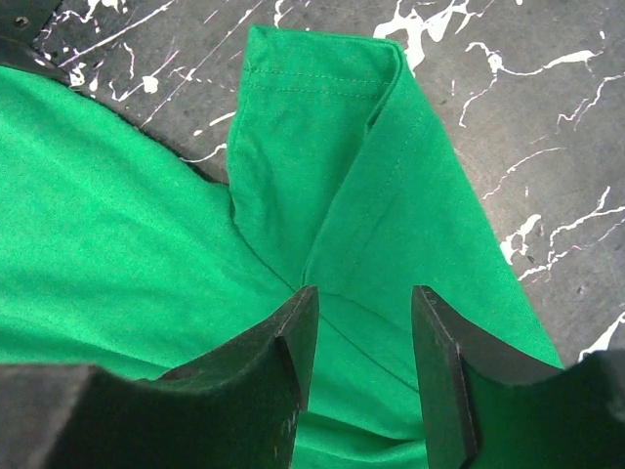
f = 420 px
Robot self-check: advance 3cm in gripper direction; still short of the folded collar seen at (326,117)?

yep

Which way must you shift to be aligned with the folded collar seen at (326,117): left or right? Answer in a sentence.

The folded collar seen at (326,117) is positioned to the gripper's left.

